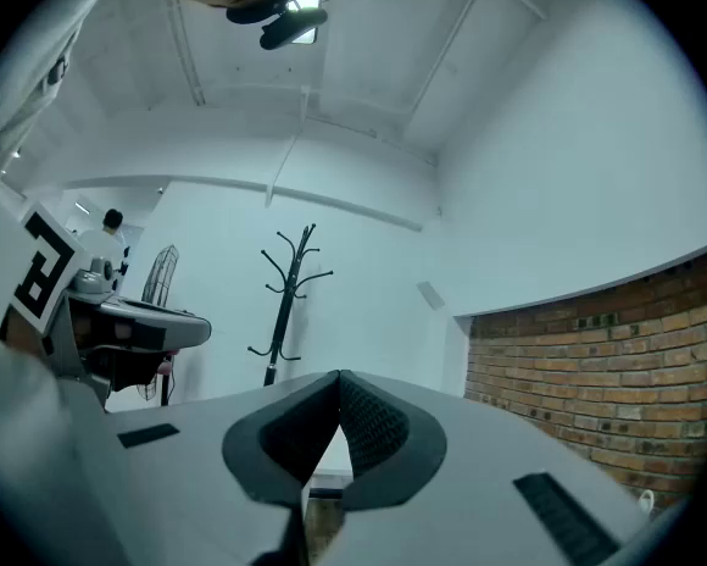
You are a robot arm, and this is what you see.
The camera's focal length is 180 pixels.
Prompt: Estimate the real-world distance between the surface at (469, 149) and the surface at (441, 159). (Unit: m) Answer in JSON.
Response: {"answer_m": 0.47}

Prompt: The surface at (287, 354) is how far from the camera in m? Answer in JSON.
Response: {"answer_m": 1.03}

Prompt: How much distance separates the camera from the surface at (441, 159) in m? Answer in JSON.
Response: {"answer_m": 1.62}

Prompt: The surface at (404, 121) is further than the surface at (334, 262) by how much in m? Answer in JSON.
Response: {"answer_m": 0.29}

Prompt: Is the surface at (469, 149) set back farther from the camera than the surface at (405, 150)? Answer in JSON.
Response: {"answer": false}

Prompt: Say the depth of the surface at (313, 247). (Unit: m) Answer in JSON.
Response: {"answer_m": 1.25}

